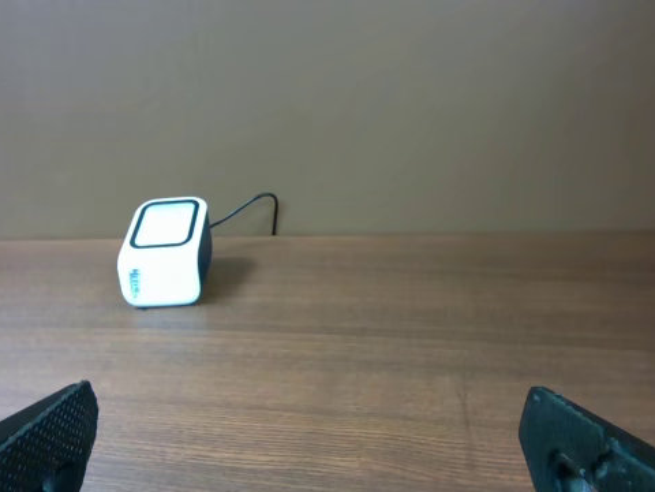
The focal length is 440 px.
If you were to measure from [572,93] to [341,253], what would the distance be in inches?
13.14

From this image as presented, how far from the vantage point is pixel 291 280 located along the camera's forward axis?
0.524 meters

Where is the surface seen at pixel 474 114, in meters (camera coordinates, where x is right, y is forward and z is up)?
(0.179, 0.548, 0.161)

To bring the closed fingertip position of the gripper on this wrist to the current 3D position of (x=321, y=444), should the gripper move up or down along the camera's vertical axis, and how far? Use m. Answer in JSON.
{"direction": "down", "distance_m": 0.105}

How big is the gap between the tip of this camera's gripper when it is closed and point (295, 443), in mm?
243

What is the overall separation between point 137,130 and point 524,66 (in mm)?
496

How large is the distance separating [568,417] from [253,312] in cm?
40.7

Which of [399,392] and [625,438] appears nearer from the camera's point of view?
[625,438]

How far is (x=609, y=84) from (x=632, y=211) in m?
0.172

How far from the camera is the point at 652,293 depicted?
0.465m

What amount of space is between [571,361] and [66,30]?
0.668m

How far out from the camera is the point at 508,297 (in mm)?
469

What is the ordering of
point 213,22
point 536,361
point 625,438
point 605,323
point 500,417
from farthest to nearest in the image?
point 213,22 > point 605,323 > point 536,361 > point 500,417 > point 625,438

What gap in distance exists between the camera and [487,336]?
411 millimetres

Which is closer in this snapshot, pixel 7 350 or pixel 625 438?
pixel 625 438

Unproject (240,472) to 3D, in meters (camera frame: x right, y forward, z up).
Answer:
(-0.058, 0.292, -0.151)

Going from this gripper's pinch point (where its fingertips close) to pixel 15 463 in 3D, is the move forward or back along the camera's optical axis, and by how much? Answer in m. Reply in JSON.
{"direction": "back", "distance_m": 0.027}

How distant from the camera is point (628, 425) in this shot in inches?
12.40

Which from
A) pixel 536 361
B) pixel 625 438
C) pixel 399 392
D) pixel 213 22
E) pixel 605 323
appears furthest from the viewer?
pixel 213 22

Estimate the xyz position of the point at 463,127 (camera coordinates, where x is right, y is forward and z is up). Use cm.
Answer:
(16.9, 55.7, 14.7)

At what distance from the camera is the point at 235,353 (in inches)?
16.00

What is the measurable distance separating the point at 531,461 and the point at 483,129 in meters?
0.523

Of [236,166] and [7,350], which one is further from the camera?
[236,166]

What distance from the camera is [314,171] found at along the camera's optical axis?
59.8 cm

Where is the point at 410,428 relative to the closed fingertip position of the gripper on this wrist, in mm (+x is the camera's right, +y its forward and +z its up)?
(63, 225, -96)

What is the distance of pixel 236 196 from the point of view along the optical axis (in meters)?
0.623

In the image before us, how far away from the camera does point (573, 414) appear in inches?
3.12
